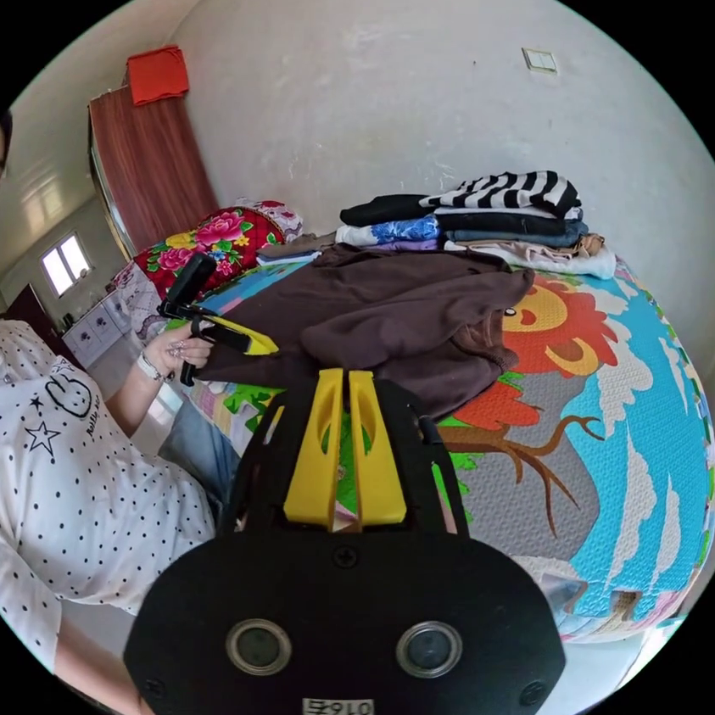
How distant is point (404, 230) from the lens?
2.528ft

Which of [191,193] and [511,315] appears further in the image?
[191,193]

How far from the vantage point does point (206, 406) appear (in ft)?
1.684

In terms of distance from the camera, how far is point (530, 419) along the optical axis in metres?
0.241

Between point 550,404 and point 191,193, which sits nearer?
point 550,404

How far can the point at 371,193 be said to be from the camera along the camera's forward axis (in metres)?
1.168

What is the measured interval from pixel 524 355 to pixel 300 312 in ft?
1.655

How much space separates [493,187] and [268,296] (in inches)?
34.77

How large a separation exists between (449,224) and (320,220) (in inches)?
40.73

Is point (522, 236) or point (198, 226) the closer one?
point (522, 236)

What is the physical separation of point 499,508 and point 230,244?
154.8 centimetres

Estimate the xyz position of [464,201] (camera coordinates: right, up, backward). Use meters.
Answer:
(0.331, 0.483, -0.616)

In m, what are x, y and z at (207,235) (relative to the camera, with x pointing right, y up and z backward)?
(-0.908, 0.771, -1.200)

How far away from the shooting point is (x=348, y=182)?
1.183 meters

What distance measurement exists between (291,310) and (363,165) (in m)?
1.035

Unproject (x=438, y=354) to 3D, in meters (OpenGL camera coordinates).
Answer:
(0.121, 0.005, -0.346)

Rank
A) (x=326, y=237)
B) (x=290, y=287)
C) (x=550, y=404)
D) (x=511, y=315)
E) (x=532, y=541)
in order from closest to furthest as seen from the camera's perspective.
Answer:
(x=532, y=541) → (x=550, y=404) → (x=511, y=315) → (x=290, y=287) → (x=326, y=237)

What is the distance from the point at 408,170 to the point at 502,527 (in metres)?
1.370

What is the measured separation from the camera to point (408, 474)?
67mm

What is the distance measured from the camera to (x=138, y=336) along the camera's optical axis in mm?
844

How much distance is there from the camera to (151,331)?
0.878m

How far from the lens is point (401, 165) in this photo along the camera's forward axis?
98.5 centimetres

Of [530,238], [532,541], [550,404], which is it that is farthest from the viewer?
[530,238]
